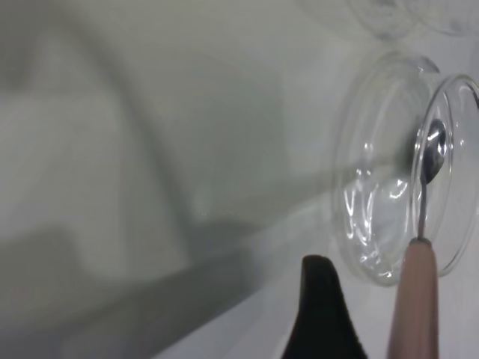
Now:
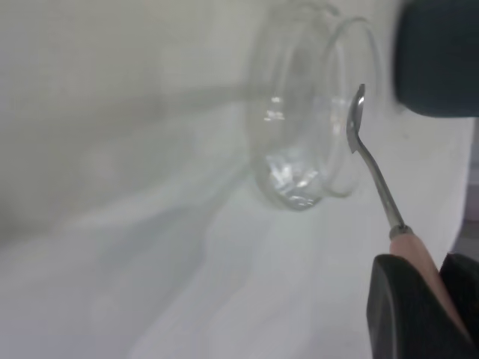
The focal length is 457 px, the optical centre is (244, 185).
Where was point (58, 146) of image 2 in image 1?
[122, 245]
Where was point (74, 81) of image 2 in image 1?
[140, 175]
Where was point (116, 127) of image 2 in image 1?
[184, 215]
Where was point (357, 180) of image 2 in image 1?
[454, 235]
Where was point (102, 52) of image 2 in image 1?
[171, 140]
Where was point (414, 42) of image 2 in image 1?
out of view
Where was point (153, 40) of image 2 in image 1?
[226, 119]
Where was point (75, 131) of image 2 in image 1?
[140, 226]
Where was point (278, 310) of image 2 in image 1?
out of view
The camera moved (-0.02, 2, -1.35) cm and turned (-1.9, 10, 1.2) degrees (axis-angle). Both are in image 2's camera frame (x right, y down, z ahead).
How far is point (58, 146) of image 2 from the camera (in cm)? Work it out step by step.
Same point in image 1: (122, 245)
Lens distortion: small
Without the rotation = (122, 245) rotated by (1.9, -10, -1.2) degrees = (33, 237)
Shift in y = 237 - 146 = 91 px
Pixels from centre = 237 - 185 = 52 px
Depth = (focal length · move down - pixels from centre · move ahead) / shift = (457 · 2 - 52 · (-1.35)) / 91 = (914 - (-70.2)) / 91 = 984.2 / 91 = 10.8 cm
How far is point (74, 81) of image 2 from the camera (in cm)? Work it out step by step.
Same point in image 1: (140, 175)
Lens distortion: small
Without the rotation = (140, 175) rotated by (1.9, -10, -1.2) degrees = (51, 162)
Shift in y = 162 - 81 = 81 px
Pixels from centre = 162 - 185 = -23 px
Depth = (focal length · move down - pixels from centre · move ahead) / shift = (457 · 2 - (-23) · (-1.35)) / 81 = (914 - 31.05) / 81 = 882.95 / 81 = 10.9 cm
